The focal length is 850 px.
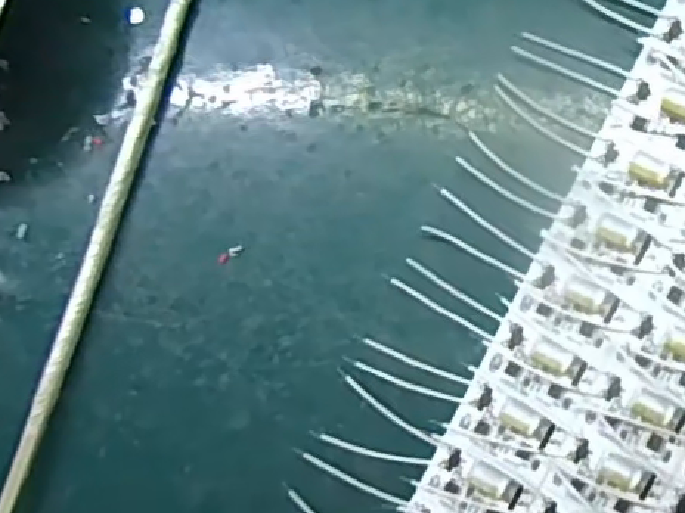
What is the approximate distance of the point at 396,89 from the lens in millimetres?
290

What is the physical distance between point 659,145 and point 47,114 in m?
0.218

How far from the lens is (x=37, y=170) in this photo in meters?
0.328

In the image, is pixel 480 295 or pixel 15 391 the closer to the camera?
pixel 480 295

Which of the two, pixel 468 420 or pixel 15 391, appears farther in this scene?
pixel 15 391

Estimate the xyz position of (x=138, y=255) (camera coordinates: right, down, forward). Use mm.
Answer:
(-71, 0, 312)

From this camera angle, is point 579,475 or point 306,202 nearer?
point 579,475

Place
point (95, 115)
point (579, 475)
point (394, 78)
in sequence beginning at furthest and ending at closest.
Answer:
point (95, 115) > point (394, 78) > point (579, 475)

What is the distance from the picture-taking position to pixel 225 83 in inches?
12.08

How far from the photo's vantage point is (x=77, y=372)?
0.315 meters

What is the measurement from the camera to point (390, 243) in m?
0.283

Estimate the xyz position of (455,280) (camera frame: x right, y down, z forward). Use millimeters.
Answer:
(38, 8, 276)

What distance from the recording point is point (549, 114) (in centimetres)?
27.2

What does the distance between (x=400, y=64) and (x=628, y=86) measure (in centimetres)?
7.7

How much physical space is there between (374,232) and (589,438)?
9.8 centimetres

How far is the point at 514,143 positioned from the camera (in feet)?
0.899

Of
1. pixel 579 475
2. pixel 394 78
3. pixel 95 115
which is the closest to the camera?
pixel 579 475

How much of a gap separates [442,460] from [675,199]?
113mm

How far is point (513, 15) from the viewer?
10.96 inches

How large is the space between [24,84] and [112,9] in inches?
1.73

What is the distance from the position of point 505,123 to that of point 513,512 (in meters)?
0.127

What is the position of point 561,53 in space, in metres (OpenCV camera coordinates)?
(0.072, -0.067, 0.273)

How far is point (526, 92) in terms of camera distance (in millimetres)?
275
